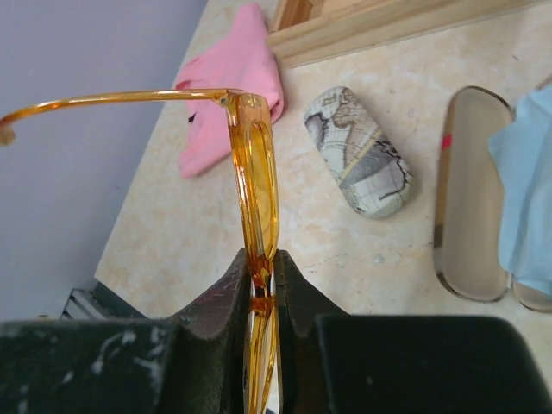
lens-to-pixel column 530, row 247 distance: 8.2in
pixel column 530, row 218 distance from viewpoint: 8.4in
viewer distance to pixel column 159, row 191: 22.4in
